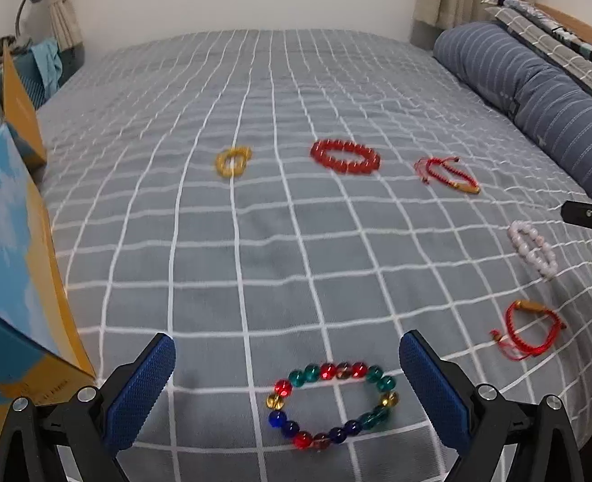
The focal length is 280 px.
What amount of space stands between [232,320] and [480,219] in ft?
0.836

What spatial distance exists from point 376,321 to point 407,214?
0.366 feet

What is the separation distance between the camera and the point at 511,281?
19.5 cm

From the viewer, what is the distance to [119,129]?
1.197 feet

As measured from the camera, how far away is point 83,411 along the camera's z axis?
0.048 metres

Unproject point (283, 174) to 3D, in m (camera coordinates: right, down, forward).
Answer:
(-0.012, -0.063, 0.261)

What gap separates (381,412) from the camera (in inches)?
4.93

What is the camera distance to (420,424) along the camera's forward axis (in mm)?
120

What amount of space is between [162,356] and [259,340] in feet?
0.247

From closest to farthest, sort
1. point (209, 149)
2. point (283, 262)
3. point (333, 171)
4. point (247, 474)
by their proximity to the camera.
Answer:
point (247, 474), point (283, 262), point (333, 171), point (209, 149)

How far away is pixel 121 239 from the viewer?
0.642 ft

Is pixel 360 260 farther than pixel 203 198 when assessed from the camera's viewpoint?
No

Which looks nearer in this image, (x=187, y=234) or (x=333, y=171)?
(x=187, y=234)

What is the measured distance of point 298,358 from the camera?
6.01 inches

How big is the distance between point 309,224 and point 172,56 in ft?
2.816

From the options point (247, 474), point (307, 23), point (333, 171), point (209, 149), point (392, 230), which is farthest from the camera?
point (307, 23)

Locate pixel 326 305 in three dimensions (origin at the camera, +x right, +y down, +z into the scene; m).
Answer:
(0.020, 0.041, 0.175)

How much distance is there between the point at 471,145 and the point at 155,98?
0.599m

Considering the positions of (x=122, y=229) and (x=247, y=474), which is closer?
(x=247, y=474)

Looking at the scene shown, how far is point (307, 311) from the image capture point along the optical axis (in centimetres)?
17.3

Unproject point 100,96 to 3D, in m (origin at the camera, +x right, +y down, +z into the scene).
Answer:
(-0.514, -0.402, 0.533)

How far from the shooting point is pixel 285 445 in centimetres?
11.6

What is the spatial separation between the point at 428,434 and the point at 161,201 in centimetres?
26.9
